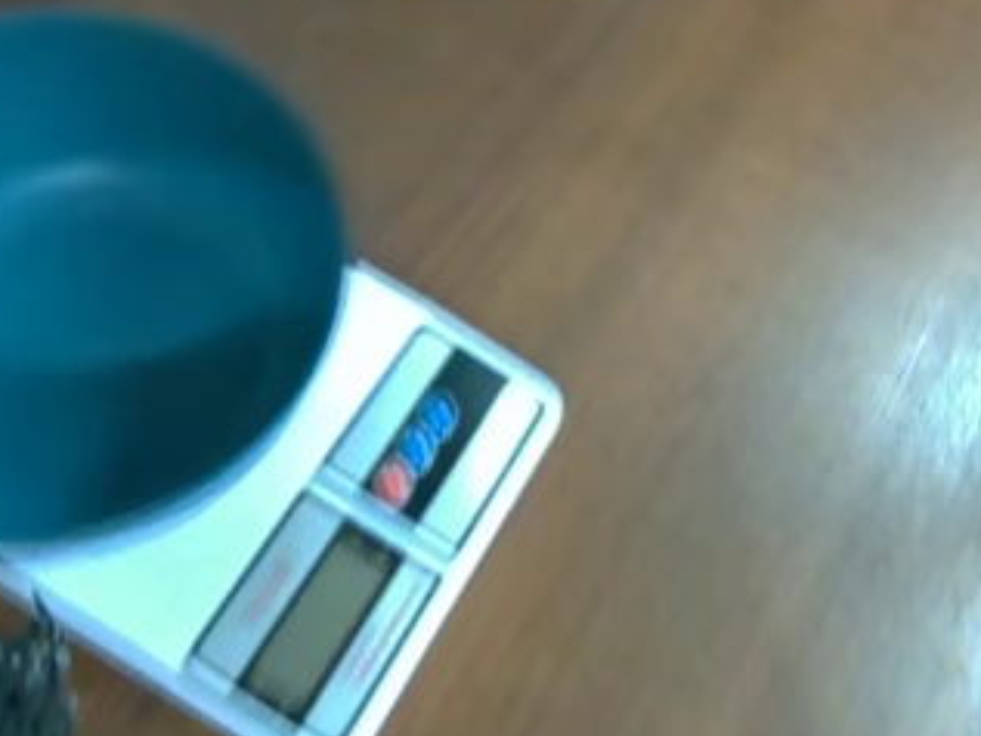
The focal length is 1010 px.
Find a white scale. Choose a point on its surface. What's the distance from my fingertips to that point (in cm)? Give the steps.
Where the fingertips would meet: pixel (539, 693), depth ≈ 9.5 cm
White scale: pixel (270, 601), depth ≈ 32.3 cm
Forward = object depth − fingertip depth = 32.3 − 9.5 = 22.8 cm
Right of the fingertips ≈ -8.9 cm
Down from the fingertips ≈ 5.1 cm
Distance = √(forward² + right² + down²) = √(22.8² + (-8.9)² + 5.1²) = 25.0 cm
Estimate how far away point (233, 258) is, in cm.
34.6
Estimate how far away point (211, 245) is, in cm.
34.7
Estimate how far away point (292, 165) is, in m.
0.314
